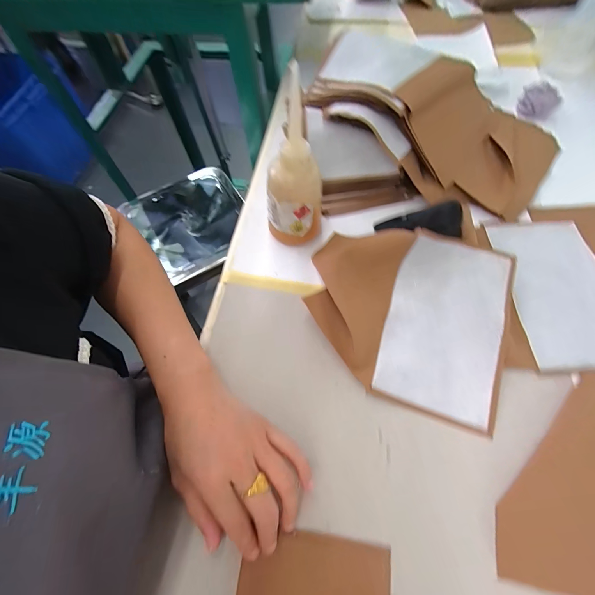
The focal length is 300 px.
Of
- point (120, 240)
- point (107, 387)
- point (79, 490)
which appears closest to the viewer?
point (79, 490)

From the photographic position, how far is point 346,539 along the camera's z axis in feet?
0.789

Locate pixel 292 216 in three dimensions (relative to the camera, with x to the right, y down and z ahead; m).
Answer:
(-0.005, -0.088, 0.324)

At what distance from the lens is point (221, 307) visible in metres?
0.331

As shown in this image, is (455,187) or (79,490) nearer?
(79,490)

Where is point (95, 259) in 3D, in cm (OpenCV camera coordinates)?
(-18.6, -3.5, 27.6)

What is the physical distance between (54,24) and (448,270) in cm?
74.0

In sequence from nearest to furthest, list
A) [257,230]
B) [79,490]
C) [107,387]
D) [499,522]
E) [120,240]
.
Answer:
[79,490]
[107,387]
[499,522]
[120,240]
[257,230]

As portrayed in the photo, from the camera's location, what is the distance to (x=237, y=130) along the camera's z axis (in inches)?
43.92

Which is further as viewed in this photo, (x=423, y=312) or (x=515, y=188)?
(x=515, y=188)

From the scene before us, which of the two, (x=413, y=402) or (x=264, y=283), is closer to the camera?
(x=413, y=402)

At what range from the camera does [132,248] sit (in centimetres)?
30.8

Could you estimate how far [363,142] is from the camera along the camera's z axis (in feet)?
1.213

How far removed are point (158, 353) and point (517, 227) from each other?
0.431 metres

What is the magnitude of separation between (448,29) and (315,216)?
1.854 feet

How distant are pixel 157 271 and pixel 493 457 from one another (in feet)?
1.197

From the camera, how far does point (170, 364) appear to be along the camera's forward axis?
0.263 meters

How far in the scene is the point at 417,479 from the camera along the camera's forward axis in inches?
10.41

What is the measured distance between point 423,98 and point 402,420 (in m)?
0.366

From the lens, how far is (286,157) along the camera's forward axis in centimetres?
29.0

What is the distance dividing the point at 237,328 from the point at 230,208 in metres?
0.472

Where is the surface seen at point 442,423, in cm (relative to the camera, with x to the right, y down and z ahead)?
(13.5, 11.7, 28.1)

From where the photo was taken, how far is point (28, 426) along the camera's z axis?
0.150m
